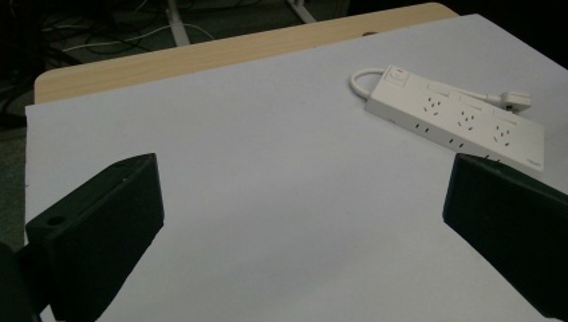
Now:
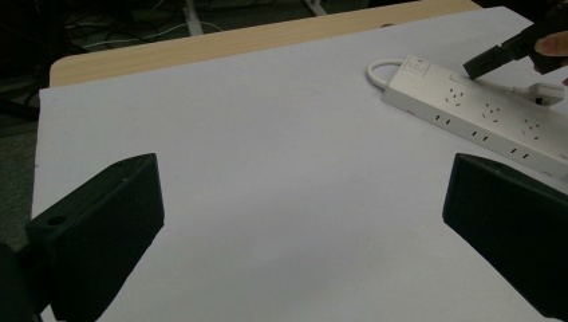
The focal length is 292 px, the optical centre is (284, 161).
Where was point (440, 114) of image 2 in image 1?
[419, 123]
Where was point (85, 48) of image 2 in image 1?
[65, 52]
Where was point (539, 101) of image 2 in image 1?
[509, 108]
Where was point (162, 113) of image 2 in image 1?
[152, 127]
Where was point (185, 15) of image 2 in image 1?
[168, 17]
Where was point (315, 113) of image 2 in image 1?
[301, 124]
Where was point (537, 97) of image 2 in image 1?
[508, 104]
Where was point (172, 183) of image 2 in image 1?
[164, 198]
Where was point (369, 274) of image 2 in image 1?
[355, 279]
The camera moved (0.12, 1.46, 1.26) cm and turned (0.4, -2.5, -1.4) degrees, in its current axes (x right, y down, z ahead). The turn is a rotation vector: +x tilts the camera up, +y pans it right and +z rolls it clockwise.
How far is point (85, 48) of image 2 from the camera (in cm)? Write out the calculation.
Same point in image 1: (65, 52)
Lens distortion: small
Corrected for the turn = (65, 52) rotated by (-0.4, 2.5, 1.4) degrees = (87, 53)
Shift in y = 53 - 48 = 5 px, too small to triangulate
Depth: about 135.5 cm
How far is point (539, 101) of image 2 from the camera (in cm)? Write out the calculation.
Same point in image 1: (509, 108)
Lens distortion: small
Corrected for the turn = (509, 108) rotated by (-0.4, 2.5, 1.4) degrees = (531, 114)
Shift in y = 114 - 101 = 13 px
Pixels from centre = 114 - 161 = -47 px
Depth = (focal length * move down - pixels from centre * move ahead) / shift = (292 * 1.46 - (-47) * 1.26) / 13 = (426.32 - (-59.22)) / 13 = 485.54 / 13 = 37.3 cm
